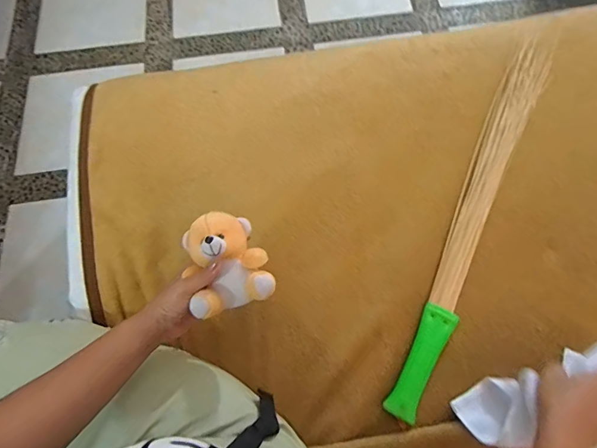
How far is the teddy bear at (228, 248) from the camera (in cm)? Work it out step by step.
Endpoints: (205, 213), (236, 307)
Actual size ≈ 12.3 cm
Size in pixels = √((236 − 205)² + (307 − 213)²) = 99 px
Focal length ≈ 420 px
Distance = focal length × actual size / size in pixels = 420 × 12.3 / 99 = 52.2 cm
